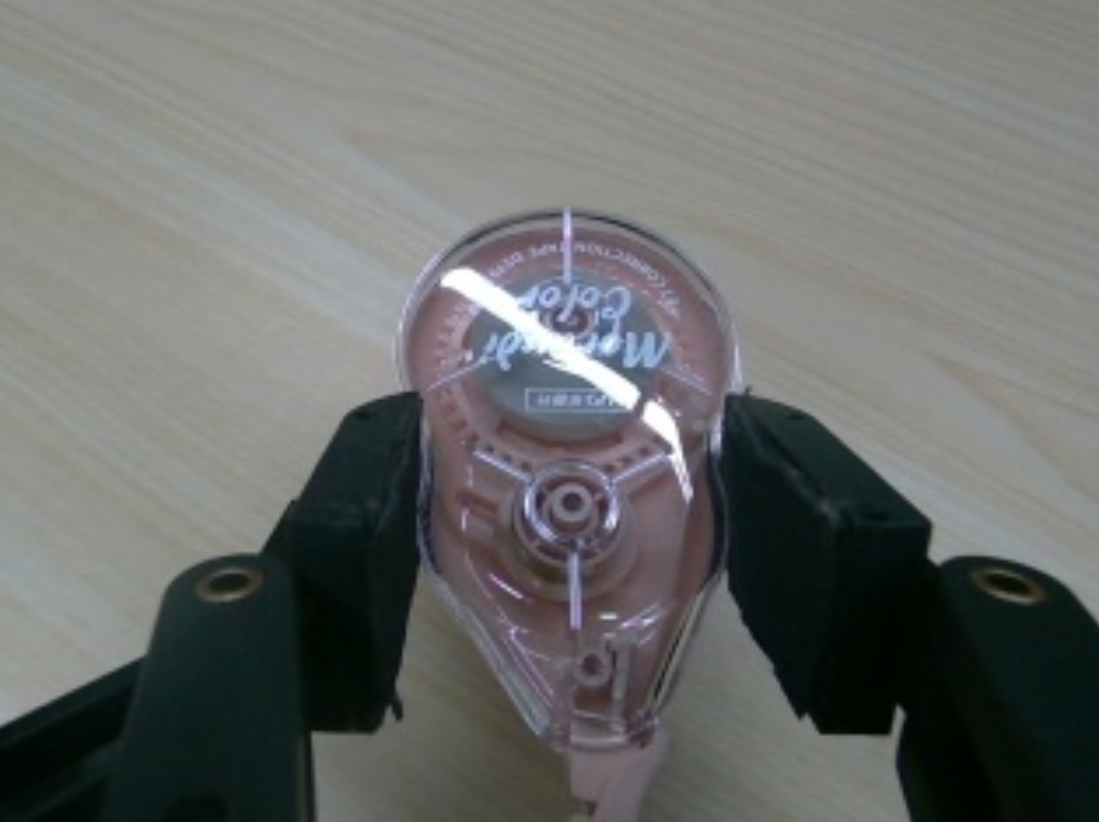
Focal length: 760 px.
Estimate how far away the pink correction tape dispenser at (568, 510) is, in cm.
9.3
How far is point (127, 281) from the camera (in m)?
0.18
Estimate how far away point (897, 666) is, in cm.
7.2
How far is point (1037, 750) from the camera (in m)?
0.05
